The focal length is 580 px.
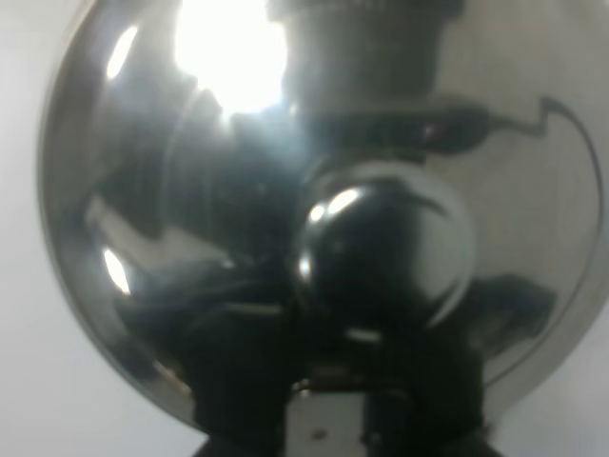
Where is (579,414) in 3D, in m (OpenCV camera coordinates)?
(0.131, 0.088, 0.280)

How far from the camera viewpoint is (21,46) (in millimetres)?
235

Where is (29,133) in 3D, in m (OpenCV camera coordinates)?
(-0.113, -0.039, 0.239)

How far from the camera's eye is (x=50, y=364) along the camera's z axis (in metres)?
0.252

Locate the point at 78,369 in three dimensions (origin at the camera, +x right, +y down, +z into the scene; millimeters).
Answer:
(-99, 61, 254)

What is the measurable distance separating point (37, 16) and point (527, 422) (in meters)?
0.279

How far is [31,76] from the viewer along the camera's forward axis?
23.7 cm

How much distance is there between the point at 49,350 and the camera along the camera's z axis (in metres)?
0.251

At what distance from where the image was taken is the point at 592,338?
27.6 centimetres

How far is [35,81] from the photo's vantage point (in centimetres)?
23.7

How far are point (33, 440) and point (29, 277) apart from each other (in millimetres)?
72

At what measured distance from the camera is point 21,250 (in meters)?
0.243

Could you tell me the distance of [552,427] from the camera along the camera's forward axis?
0.278 metres

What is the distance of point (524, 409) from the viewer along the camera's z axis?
0.275 metres
